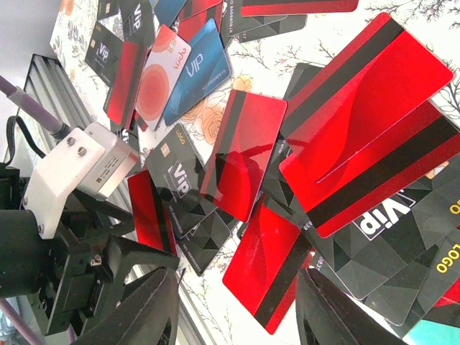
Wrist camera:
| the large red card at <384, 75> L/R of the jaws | Right |
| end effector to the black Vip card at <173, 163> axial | 18 cm |
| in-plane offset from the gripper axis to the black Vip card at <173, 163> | 6 cm left, 4 cm down |
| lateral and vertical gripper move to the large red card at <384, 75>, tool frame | 7 cm right, 5 cm up |
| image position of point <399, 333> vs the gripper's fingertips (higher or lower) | Lower |
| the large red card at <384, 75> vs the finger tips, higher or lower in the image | Higher |
